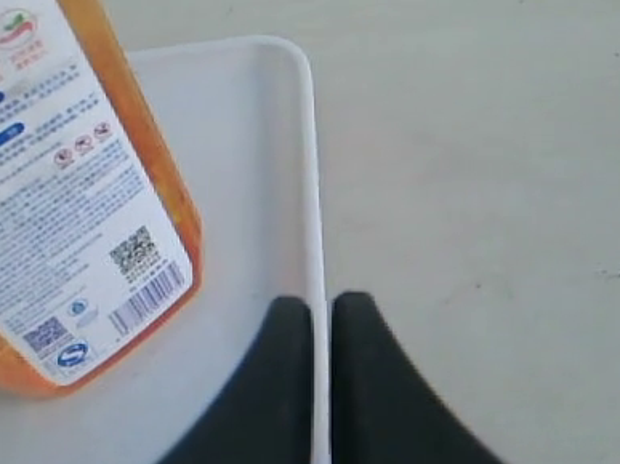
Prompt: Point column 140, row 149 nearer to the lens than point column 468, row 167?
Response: Yes

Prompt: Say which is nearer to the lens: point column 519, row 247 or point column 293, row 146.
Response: Point column 519, row 247

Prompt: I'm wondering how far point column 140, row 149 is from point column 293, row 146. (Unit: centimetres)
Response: Approx. 11.6 cm

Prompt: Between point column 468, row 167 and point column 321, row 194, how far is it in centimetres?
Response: Approx. 6.3 cm

